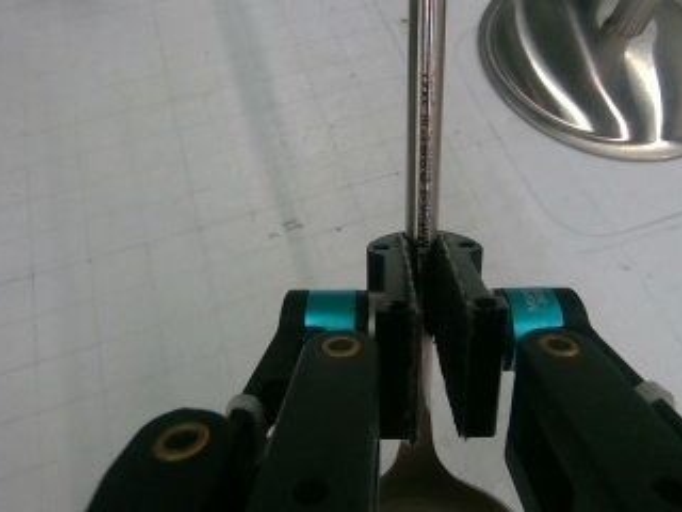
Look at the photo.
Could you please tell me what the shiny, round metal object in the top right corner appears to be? It appears to be a polished metal base with a stem rising from it, like the foot of a stand.
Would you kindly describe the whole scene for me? A black gripper with teal bands is closed around a shiny metal utensil with a slender handle. Below it is a pale surface marked with faint grid lines and a few scuffs. A round, polished metal base with a stem is partly visible in the top right corner.
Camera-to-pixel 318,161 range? Estimated at 22.7 centimetres.
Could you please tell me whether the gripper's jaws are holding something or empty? Holding something
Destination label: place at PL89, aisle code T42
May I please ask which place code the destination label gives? The place code on the label is PL89.
